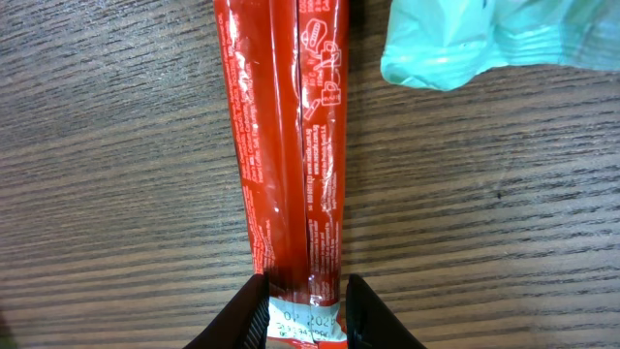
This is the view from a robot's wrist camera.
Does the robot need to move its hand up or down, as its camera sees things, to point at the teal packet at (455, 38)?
Up.
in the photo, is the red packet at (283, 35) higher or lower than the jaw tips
Higher.
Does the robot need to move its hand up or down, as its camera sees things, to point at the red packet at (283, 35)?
Up.
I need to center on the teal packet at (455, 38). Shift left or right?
Right.
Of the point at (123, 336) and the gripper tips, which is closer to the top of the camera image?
The gripper tips.
